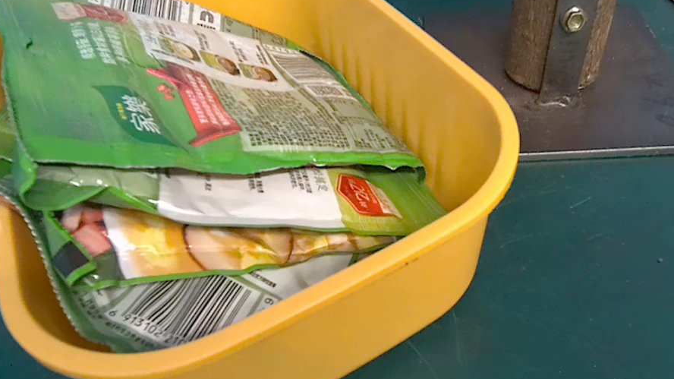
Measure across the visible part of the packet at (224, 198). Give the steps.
True size ≈ 13.2 cm
Edge pixels: (30, 194), (439, 203)
Size in the image = √((439 − 30)² + (203 − 194)²) = 409 px
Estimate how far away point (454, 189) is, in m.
0.194
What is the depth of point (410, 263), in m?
0.140
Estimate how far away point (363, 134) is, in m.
0.207
